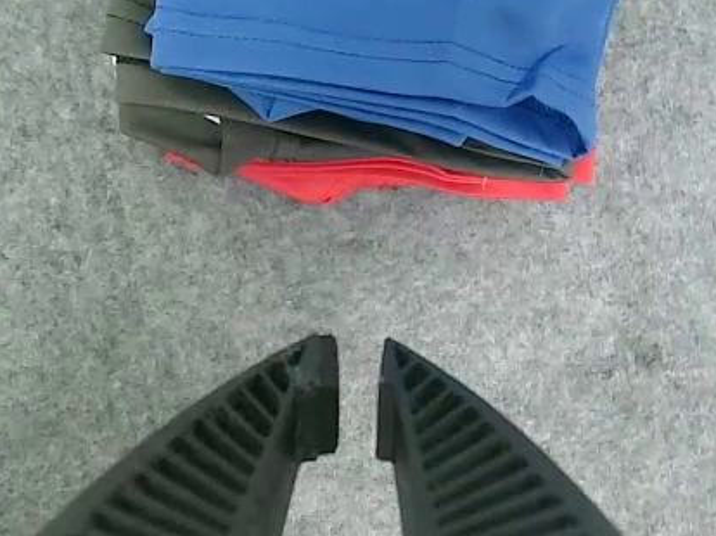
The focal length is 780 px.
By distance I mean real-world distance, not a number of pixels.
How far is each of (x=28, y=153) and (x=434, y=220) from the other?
0.146 metres

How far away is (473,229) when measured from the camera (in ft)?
1.002

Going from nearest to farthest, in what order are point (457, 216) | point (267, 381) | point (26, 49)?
point (267, 381)
point (26, 49)
point (457, 216)

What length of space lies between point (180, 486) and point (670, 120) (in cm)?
28.2

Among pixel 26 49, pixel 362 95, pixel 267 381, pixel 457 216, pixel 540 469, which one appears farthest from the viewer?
pixel 457 216

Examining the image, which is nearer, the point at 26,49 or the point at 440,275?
the point at 26,49

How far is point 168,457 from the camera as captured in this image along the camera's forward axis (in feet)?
0.331

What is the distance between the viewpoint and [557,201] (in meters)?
0.312

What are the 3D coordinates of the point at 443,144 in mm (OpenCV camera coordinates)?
(28, -40, 252)

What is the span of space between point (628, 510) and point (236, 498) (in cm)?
28.2

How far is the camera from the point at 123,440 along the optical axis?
11.18 inches

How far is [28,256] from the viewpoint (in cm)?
26.9

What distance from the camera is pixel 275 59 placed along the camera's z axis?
22.6cm

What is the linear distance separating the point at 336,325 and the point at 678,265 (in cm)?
14.9

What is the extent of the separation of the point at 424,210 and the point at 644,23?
11.9 cm

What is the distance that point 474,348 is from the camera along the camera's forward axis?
0.311 metres

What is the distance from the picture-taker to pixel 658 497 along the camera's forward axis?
0.338 m

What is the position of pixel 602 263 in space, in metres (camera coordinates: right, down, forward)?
(0.101, -0.002, 0.320)

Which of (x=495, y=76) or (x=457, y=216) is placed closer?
(x=495, y=76)

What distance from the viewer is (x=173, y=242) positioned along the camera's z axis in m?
0.279

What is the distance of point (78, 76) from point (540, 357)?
20.4cm

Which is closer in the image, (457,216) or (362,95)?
(362,95)

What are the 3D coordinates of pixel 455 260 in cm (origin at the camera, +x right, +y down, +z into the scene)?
(3.8, -0.3, 30.5)
